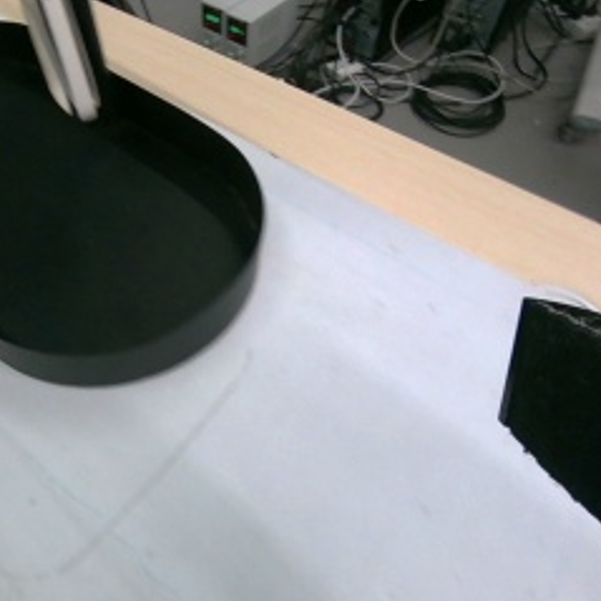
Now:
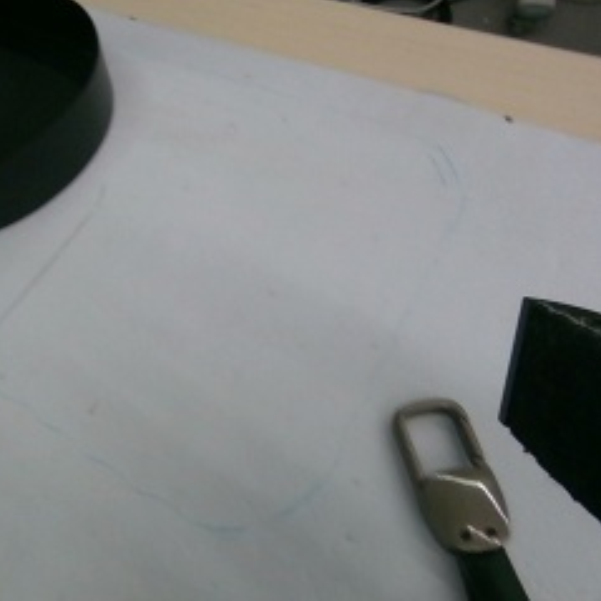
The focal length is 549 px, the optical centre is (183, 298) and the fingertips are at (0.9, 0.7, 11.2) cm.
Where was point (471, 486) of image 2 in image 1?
out of view
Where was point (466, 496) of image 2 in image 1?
out of view
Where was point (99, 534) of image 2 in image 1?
out of view
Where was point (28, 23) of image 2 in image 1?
[173, 143]
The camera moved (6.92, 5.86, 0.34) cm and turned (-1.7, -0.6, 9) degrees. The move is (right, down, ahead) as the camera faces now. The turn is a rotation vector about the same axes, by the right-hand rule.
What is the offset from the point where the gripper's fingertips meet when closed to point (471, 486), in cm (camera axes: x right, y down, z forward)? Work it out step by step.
In image 1: out of view, so can't triangulate
Depth ≈ 14.7 cm
Right of the camera = (x - centre x) * depth / focal length = (471 - 183) * 14.7 / 549 = 7.7 cm
Down from the camera = (y - centre y) * depth / focal length = (486 - 298) * 14.7 / 549 = 5.0 cm
From the fingertips = (right, down, depth) - fingertips = (7.7, 5.0, 14.7) - (0.9, 0.7, 11.2) = (6.8, 4.3, 3.5) cm
Between the fingers? no
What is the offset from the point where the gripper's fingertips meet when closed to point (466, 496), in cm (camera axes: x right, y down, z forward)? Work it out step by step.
In image 1: out of view, so can't triangulate
Depth ≈ 14.6 cm
Right of the camera = (x - centre x) * depth / focal length = (466 - 183) * 14.6 / 549 = 7.5 cm
Down from the camera = (y - centre y) * depth / focal length = (496 - 298) * 14.6 / 549 = 5.3 cm
From the fingertips = (right, down, depth) - fingertips = (7.5, 5.3, 14.6) - (0.9, 0.7, 11.2) = (6.6, 4.6, 3.4) cm
Between the fingers? no
